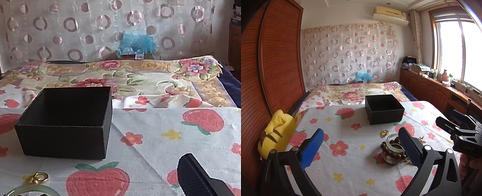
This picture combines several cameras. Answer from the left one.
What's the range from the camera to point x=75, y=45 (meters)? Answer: 2.163
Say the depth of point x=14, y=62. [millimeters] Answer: 2239
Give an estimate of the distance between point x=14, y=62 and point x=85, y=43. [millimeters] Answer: 843
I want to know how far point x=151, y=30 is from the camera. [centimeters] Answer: 210.3
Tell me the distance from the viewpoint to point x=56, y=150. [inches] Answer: 11.9
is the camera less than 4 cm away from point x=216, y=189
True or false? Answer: false
